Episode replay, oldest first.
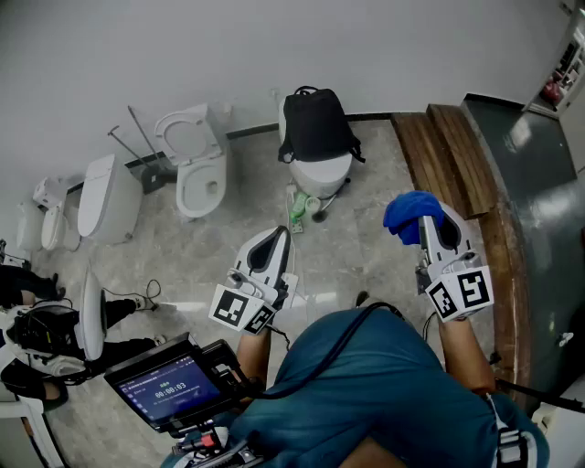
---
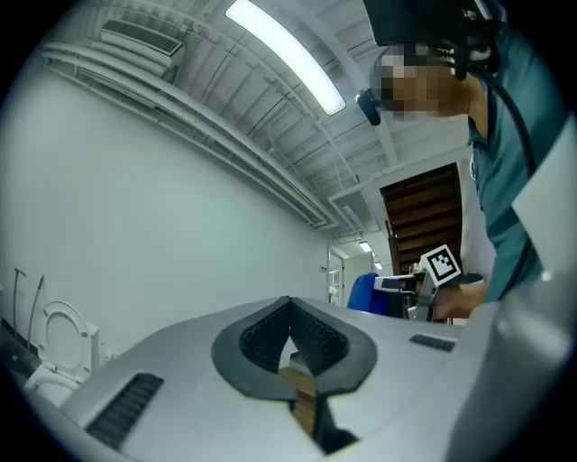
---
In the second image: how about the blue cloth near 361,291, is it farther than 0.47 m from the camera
No
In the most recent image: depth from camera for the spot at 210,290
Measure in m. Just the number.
1.11
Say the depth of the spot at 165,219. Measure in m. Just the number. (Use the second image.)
0.95
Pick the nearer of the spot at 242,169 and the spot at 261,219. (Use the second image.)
spot at 242,169
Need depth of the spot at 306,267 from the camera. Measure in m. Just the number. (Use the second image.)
2.24
